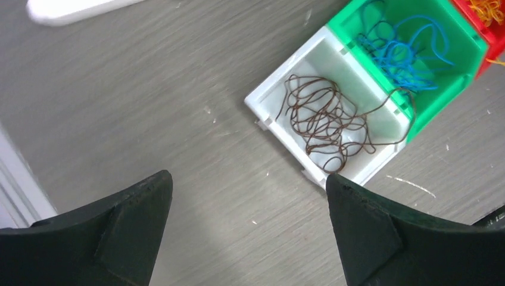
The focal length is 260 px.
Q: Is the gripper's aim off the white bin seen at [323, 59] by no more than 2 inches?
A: No
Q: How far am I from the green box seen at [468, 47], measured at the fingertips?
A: Around 0.313 meters, I'd say.
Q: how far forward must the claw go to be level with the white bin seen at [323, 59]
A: The white bin seen at [323, 59]: 0.192 meters.
